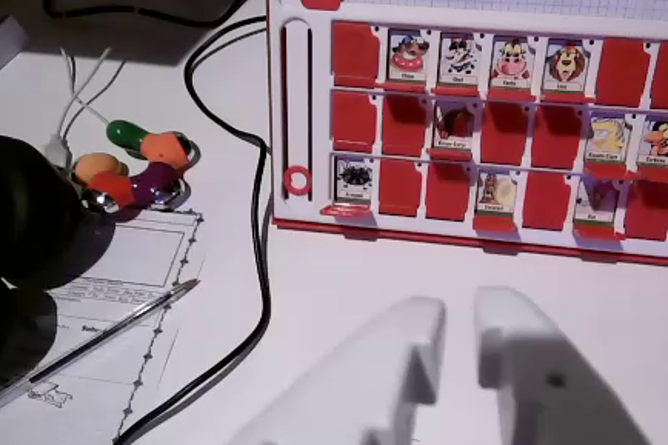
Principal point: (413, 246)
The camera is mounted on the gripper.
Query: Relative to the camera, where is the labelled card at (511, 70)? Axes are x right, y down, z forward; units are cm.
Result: (5.8, -10.4, 31.5)
